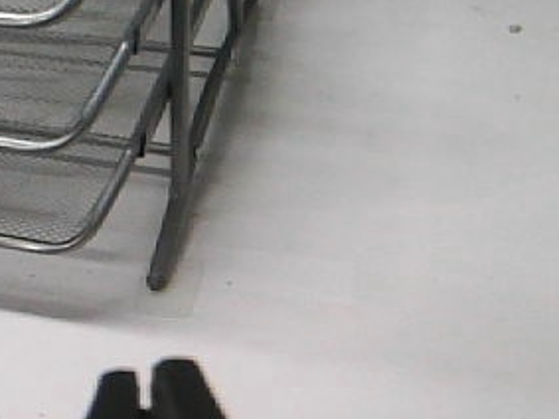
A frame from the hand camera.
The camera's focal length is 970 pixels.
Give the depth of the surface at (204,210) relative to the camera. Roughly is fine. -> 53 cm
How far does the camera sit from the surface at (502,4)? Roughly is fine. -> 69 cm
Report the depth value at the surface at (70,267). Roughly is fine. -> 49 cm
